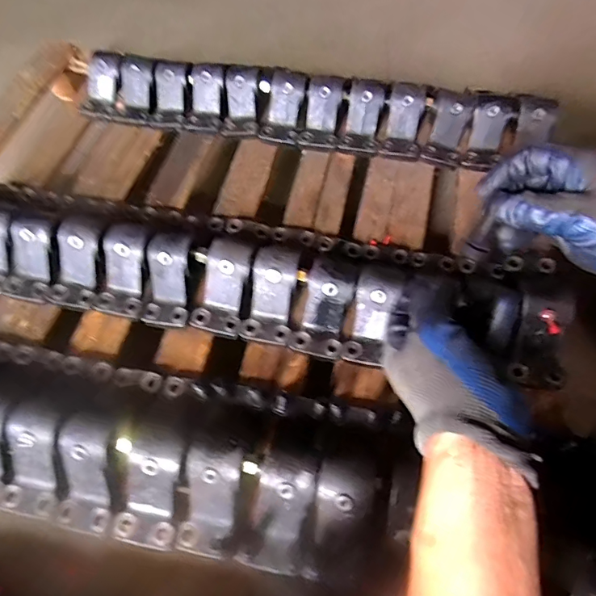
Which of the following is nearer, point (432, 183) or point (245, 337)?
point (245, 337)

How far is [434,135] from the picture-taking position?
929 mm

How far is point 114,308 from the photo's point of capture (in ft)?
2.517

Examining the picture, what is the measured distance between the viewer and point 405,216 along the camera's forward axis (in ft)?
2.891

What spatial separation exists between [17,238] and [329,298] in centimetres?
53.7

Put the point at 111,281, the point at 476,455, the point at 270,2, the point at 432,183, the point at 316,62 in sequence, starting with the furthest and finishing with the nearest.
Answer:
the point at 316,62 > the point at 270,2 > the point at 432,183 > the point at 111,281 > the point at 476,455

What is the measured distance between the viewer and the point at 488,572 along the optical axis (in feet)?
0.758

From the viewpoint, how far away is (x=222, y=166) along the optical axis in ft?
3.156

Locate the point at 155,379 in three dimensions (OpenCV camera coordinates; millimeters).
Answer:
(-217, 125, 692)

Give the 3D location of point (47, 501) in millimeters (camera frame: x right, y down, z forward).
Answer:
(-340, 276, 617)

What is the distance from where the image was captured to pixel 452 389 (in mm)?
261

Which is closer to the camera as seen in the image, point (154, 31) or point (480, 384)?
point (480, 384)

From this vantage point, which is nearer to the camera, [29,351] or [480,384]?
[480,384]

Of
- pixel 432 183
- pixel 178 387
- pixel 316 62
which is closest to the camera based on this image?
pixel 178 387

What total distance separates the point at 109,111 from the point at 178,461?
0.800 m

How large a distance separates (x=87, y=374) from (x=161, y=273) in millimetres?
193

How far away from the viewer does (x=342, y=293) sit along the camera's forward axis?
0.705m

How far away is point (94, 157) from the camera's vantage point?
0.951m

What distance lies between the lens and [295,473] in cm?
56.1

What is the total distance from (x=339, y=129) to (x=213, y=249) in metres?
0.419

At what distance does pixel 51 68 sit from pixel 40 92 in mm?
80

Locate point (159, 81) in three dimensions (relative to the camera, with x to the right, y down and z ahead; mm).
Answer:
(-299, -468, 981)

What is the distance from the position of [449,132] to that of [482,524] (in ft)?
2.787
